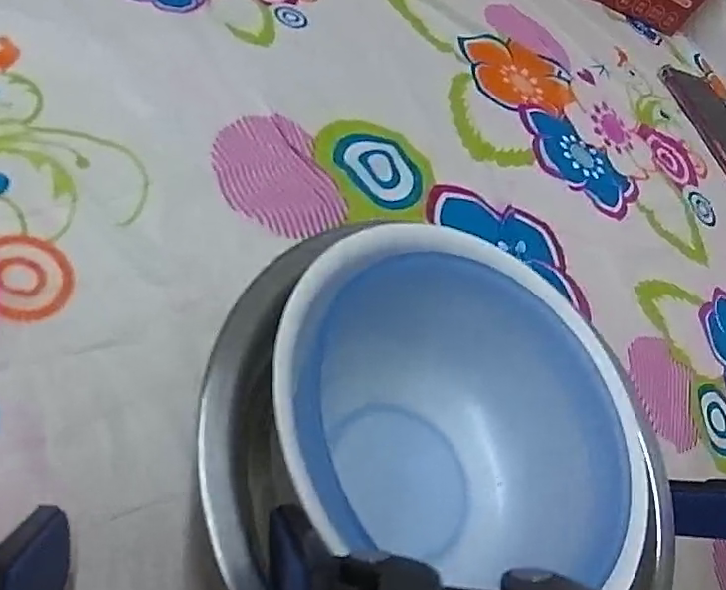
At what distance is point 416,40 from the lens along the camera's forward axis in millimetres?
363

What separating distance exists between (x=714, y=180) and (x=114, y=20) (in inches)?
15.43

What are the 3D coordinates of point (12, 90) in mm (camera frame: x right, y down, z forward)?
(-116, -72, 226)

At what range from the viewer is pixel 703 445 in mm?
307

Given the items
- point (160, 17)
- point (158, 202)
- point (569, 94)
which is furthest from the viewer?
point (569, 94)

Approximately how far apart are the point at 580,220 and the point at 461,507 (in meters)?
0.189

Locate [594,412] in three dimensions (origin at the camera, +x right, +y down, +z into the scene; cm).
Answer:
(6.7, 3.2, 20.3)

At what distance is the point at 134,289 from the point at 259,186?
0.065 m

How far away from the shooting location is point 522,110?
0.375 m

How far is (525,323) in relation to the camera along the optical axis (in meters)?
0.202

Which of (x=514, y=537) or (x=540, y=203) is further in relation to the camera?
(x=540, y=203)

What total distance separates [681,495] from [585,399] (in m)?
0.049

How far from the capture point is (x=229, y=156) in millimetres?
256

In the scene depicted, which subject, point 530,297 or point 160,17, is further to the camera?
point 160,17

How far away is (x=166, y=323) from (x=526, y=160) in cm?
20.9

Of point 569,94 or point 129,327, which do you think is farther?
point 569,94

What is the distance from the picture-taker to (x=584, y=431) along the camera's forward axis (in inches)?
7.97

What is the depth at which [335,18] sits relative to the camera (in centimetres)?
34.0

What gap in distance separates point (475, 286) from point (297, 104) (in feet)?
0.420

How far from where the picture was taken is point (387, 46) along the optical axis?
0.346m

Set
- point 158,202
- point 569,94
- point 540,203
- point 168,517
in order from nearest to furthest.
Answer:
point 168,517 → point 158,202 → point 540,203 → point 569,94

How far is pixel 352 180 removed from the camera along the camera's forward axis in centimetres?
27.9

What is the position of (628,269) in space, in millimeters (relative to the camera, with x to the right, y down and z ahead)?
(130, -14, 346)
